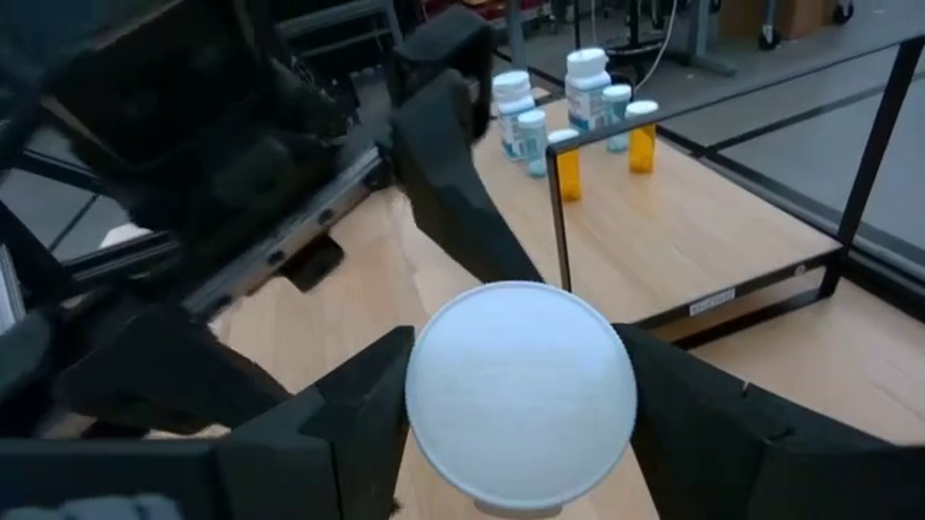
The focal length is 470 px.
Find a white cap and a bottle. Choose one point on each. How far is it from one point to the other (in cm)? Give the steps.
White cap: pixel (522, 380), depth ≈ 9.0 cm
Bottle: pixel (512, 94), depth ≈ 47.5 cm
Gap across the image ≈ 19.7 cm
Depth gap = 47.5 − 9.0 = 38.5 cm
Total distance = √(gap across the image² + depth gap²) = √(19.7² + 38.5²) = 43.2 cm
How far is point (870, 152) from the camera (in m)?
0.27
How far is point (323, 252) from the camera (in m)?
0.17
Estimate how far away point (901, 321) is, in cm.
30.9
